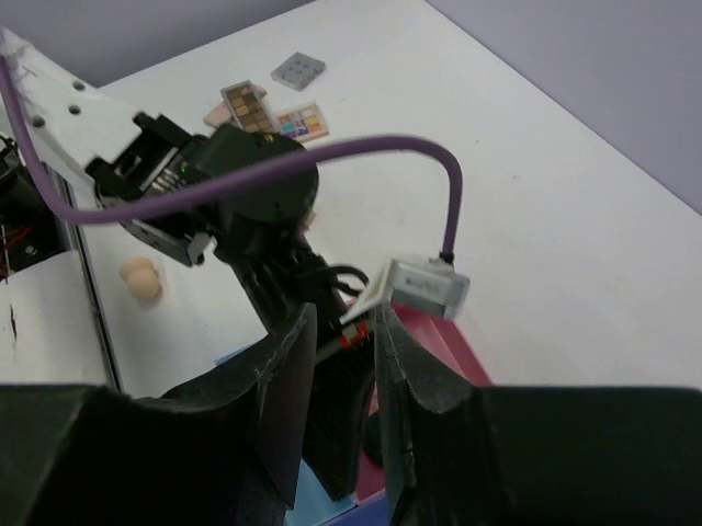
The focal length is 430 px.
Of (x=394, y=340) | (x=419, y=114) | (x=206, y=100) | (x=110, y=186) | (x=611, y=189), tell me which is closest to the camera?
(x=394, y=340)

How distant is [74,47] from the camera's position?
74.9 centimetres

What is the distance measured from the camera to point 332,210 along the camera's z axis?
58.0cm

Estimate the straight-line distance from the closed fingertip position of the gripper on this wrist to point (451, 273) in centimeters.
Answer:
10.8

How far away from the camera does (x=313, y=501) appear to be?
15.66 inches

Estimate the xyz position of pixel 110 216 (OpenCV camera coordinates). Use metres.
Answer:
(-0.136, -0.024, 0.231)

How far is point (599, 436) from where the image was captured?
0.103 feet

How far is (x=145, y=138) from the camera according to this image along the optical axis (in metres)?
0.28

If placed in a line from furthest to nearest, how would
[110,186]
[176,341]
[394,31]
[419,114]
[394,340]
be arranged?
[394,31] > [419,114] > [176,341] > [110,186] > [394,340]

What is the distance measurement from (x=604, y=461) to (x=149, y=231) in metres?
0.29

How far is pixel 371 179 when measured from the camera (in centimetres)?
60.1

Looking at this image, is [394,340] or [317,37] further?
[317,37]

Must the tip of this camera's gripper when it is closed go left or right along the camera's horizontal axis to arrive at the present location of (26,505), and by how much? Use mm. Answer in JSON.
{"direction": "left", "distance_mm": 17}

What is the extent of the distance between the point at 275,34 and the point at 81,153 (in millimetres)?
649

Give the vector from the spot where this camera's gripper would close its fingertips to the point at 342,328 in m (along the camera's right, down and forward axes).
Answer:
(-0.005, 0.021, 0.105)

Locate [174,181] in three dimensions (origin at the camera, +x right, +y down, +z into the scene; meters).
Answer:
(-0.116, -0.049, 0.267)

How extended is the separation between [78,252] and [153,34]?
46.3 cm

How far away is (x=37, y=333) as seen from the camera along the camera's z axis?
1.700ft

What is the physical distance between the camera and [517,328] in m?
0.47

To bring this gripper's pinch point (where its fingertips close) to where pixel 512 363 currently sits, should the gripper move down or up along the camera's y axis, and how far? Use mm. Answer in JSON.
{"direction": "down", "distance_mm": 91}

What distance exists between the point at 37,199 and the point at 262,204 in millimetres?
566

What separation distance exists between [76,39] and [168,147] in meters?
0.67

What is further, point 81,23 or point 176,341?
point 81,23

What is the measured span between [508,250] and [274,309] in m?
0.34

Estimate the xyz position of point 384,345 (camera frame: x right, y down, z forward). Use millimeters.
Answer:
(6, 21, 105)

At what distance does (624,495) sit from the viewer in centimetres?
2.9
